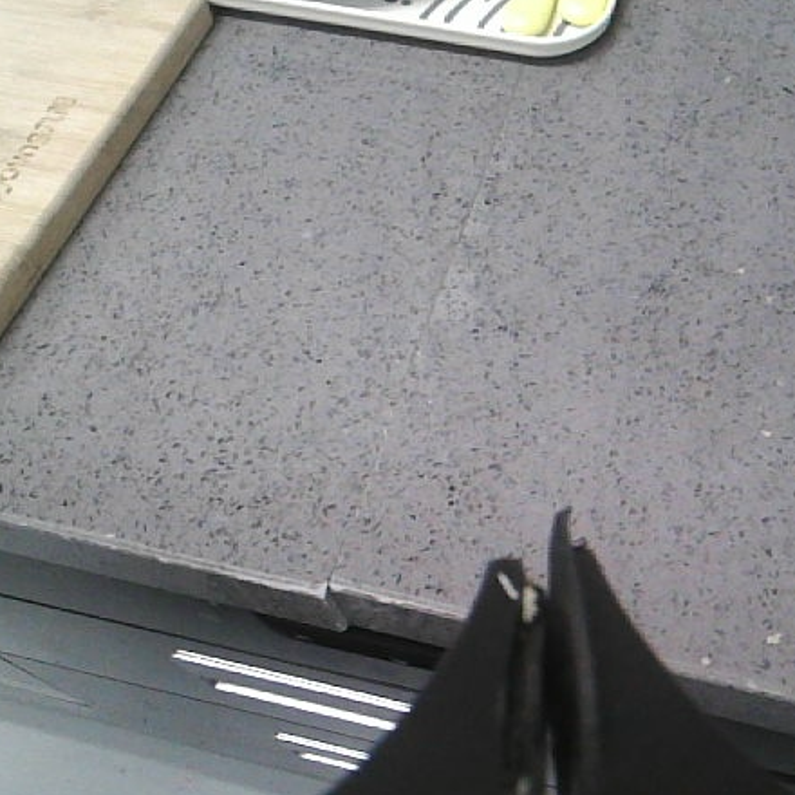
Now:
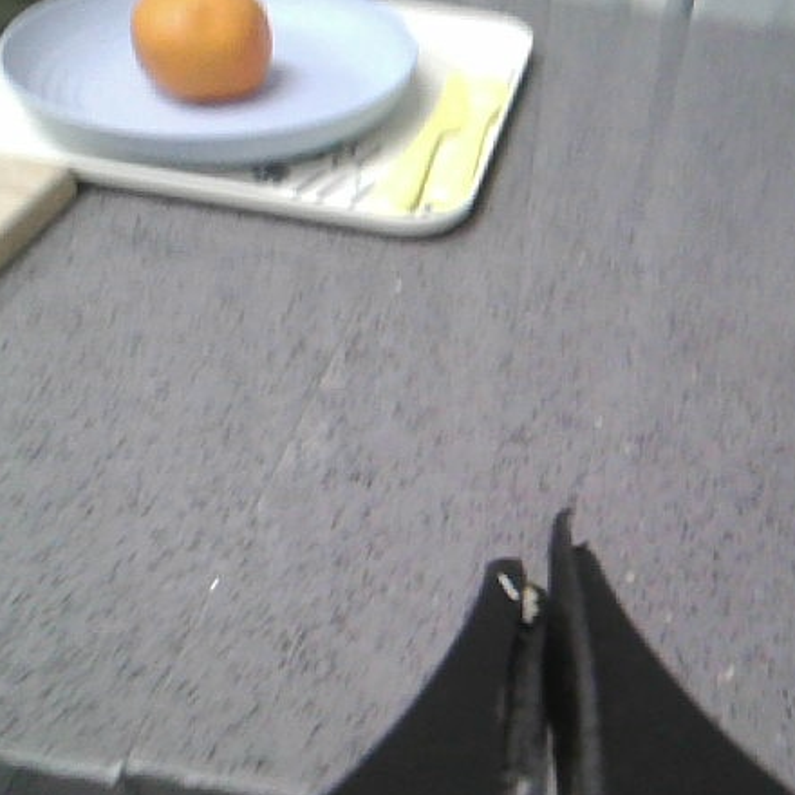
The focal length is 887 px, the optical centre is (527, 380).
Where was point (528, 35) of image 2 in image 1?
out of view
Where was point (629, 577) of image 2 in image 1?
[765, 433]
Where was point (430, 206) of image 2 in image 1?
[566, 23]
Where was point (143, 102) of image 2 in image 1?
out of view
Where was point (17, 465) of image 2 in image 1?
[201, 313]
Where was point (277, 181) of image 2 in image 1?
[407, 1]
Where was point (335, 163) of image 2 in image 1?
out of view
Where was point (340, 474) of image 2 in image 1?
[489, 324]
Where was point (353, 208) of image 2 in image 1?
[485, 28]
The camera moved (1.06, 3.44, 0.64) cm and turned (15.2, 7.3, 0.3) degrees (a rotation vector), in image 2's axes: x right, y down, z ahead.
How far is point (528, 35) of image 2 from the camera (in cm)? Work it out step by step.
In image 1: out of view, so can't triangulate
Depth by eye ~ 62.2 cm
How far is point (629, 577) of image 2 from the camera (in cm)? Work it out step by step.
In image 1: (765, 433)
Lens distortion: small
Without the rotation = (765, 433) rotated by (-15.2, -7.3, -0.3) degrees = (657, 673)
Shift in y = 673 - 577 = 96 px
Pixels from centre = 673 - 380 = 293 px
Depth = (focal length * move down - pixels from centre * move ahead) / shift = (887 * 3.44 - 293 * 0.64) / 96 = (3051.28 - 187.52) / 96 = 2863.76 / 96 = 29.8 cm
